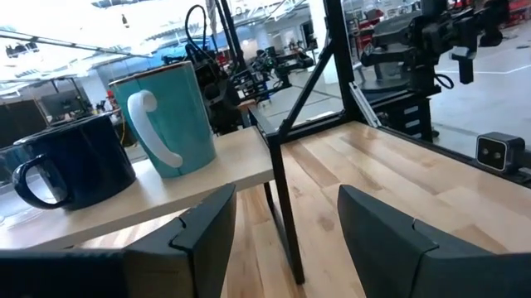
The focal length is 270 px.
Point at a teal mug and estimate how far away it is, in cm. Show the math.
Location: (158, 94)
Edges: (149, 71), (179, 176)
Apparent size = √((179 − 149)² + (176 − 71)²) = 109 px
Real size ≈ 11.7 cm
Distance from the camera = focal length × real size ÷ apparent size = 270 × 11.7 ÷ 109 = 29.0 cm
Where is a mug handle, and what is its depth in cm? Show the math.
Location: (141, 100)
Edges: (136, 92), (167, 164)
Apparent size = √((167 − 136)² + (164 − 92)²) = 78 px
Real size ≈ 7.9 cm
Distance from the camera = focal length × real size ÷ apparent size = 270 × 7.9 ÷ 78 = 27.3 cm
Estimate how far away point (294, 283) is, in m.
0.304
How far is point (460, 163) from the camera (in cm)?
43.3
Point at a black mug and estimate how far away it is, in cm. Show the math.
Location: (76, 152)
Edges: (53, 127), (84, 206)
Apparent size = √((84 − 53)² + (206 − 127)²) = 85 px
Real size ≈ 9.1 cm
Distance from the camera = focal length × real size ÷ apparent size = 270 × 9.1 ÷ 85 = 28.9 cm
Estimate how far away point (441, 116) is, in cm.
281.2
